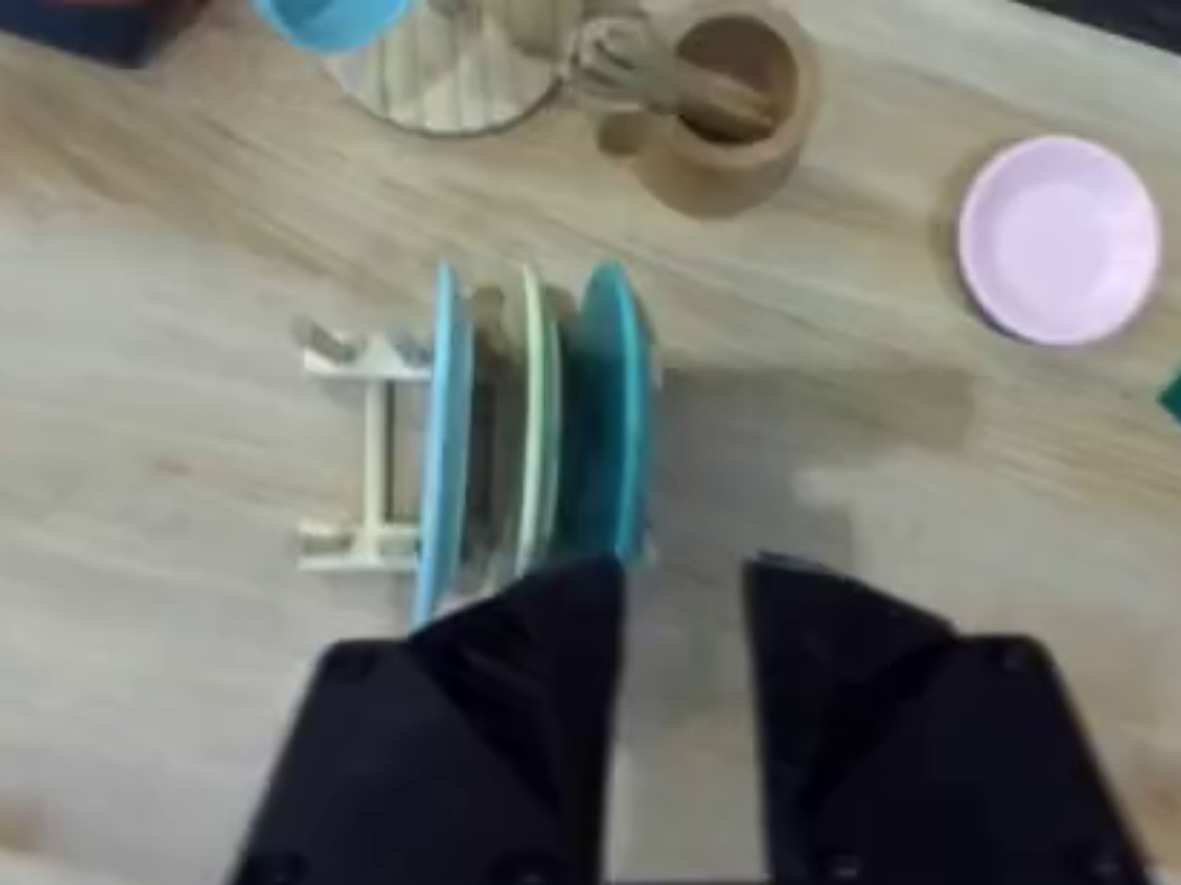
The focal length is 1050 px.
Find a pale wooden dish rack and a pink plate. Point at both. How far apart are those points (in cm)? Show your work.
Pale wooden dish rack: pixel (377, 455), depth ~ 37.4 cm
Pink plate: pixel (1058, 237), depth ~ 40.2 cm
Offset in the image plane ~ 26.6 cm
Depth offset = 40.2 - 37.4 = 2.8 cm
Distance = sqrt(offset in the image plane**2 + depth offset**2) = sqrt(26.6**2 + 2.8**2) = 26.7 cm
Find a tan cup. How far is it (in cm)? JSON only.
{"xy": [719, 102], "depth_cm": 34.3}
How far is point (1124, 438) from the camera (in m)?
0.41
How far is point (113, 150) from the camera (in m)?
0.38
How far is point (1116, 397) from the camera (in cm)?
41.3
